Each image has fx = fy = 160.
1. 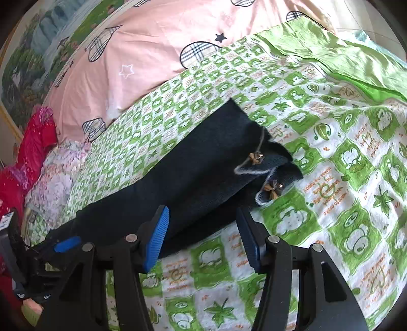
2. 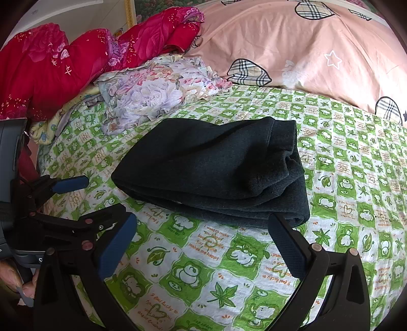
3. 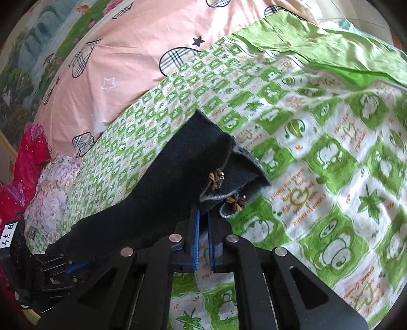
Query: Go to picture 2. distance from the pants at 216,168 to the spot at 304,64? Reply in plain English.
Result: Estimated: 44.5 cm.
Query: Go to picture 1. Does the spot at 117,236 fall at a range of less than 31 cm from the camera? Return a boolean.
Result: True
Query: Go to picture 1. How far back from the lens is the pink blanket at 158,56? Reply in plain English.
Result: Roughly 43.8 cm.
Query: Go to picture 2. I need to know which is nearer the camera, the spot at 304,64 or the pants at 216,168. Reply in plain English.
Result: The pants at 216,168, it seems.
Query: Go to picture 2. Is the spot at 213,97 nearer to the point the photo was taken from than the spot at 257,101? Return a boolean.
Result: False
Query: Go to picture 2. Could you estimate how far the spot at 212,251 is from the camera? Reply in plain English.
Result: Its depth is about 14.3 cm.
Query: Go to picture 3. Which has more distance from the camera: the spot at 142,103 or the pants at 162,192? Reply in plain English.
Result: Looks like the spot at 142,103.
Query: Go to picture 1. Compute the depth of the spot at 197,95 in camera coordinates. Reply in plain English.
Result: Depth: 38.6 cm.
